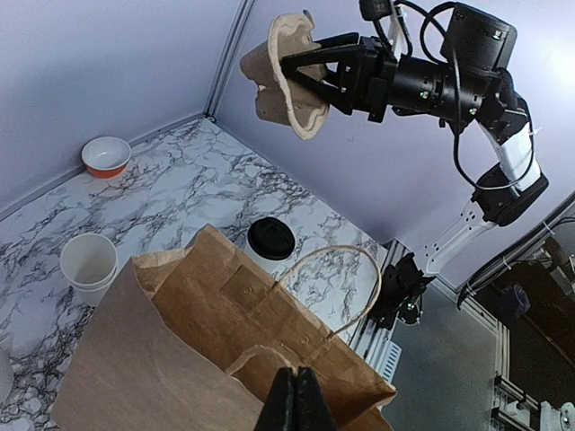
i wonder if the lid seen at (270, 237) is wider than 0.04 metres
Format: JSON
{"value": true}
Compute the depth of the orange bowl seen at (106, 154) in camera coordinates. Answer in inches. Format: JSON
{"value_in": 24.0}
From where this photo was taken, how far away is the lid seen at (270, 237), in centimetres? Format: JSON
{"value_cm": 53.3}
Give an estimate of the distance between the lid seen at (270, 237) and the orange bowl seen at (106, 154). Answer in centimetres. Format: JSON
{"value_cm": 44.5}
